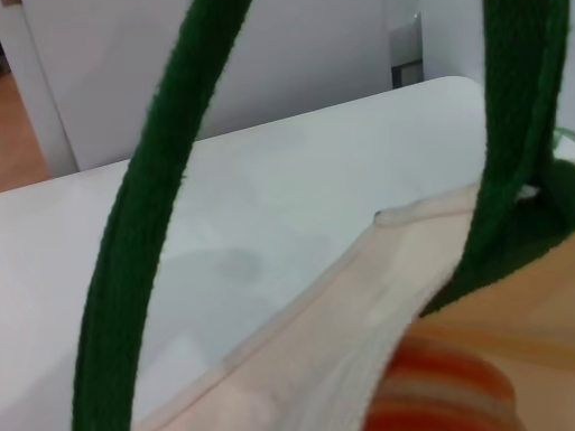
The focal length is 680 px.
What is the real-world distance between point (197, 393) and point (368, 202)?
0.212 meters

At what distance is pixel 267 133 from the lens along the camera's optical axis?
2.170ft

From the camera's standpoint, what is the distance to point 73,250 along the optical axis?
0.561 metres

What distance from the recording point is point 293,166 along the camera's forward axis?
0.599 meters

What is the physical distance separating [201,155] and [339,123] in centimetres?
13.5

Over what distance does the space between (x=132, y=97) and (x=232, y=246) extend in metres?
0.225

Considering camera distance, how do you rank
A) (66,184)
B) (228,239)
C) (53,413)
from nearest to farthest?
(53,413) → (228,239) → (66,184)

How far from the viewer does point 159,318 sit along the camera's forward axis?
457mm

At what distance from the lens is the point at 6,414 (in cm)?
42.0

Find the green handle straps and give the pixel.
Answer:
(122, 300)

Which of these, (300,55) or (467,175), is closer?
(467,175)

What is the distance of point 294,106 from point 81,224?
0.255m

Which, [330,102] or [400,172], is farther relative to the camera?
[330,102]

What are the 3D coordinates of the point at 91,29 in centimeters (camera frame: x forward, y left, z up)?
(61.4, 17.5, 16.6)

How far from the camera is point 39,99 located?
0.641 metres

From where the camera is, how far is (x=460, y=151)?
0.573m

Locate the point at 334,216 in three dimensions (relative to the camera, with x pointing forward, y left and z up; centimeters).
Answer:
(52.4, -3.6, -0.1)

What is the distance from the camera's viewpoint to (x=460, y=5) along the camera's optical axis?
65.8cm
